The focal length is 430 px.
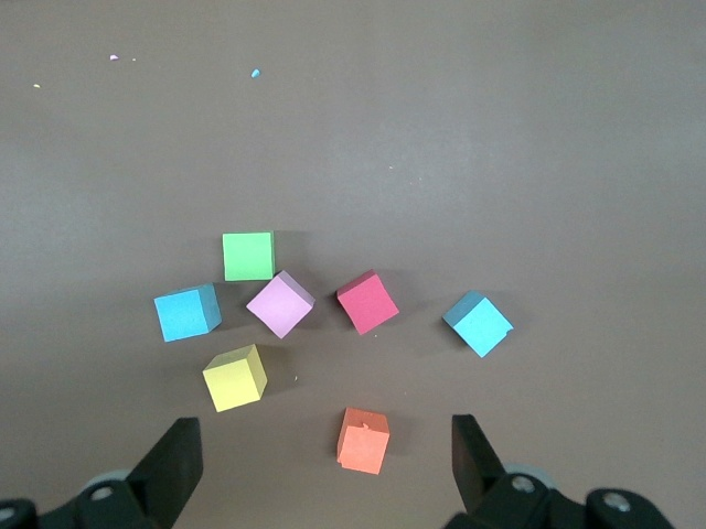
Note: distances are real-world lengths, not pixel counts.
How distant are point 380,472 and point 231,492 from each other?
0.23m

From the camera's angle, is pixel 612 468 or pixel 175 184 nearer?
pixel 175 184

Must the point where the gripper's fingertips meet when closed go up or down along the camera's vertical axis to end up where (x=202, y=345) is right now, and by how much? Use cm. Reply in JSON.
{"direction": "down", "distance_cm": 5.4}

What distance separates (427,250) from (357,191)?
0.423 feet

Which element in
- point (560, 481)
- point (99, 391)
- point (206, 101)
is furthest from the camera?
point (560, 481)

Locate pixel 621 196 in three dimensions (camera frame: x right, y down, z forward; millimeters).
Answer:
(381, -100, 606)

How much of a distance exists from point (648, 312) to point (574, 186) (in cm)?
22.1

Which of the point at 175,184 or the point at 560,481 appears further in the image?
the point at 560,481

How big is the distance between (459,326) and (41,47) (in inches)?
25.98

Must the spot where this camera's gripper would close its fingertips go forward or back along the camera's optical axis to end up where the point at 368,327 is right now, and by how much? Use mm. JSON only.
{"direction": "forward", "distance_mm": 397}

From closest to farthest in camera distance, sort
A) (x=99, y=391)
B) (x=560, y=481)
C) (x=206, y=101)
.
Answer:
(x=206, y=101) → (x=99, y=391) → (x=560, y=481)

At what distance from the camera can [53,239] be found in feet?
1.92

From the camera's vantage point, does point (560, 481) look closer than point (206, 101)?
No

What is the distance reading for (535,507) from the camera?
9.6 cm

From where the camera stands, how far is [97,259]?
1.940ft

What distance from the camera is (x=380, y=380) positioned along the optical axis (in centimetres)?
62.7

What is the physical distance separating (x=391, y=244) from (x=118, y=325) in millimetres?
404

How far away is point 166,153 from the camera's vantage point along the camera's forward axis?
577 mm

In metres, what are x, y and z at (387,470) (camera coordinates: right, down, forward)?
(0.049, 0.309, 0.644)

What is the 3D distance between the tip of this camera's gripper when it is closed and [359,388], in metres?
0.48

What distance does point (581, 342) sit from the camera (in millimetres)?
630

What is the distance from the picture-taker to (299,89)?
57.3 centimetres

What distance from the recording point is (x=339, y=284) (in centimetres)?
60.9

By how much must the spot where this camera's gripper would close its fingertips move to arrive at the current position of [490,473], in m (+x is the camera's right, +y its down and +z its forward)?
(0.047, -0.004, -0.050)

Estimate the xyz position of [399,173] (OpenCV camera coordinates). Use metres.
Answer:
(0.061, -0.129, 0.592)

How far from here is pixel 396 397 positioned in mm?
631

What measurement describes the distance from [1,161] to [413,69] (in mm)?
569
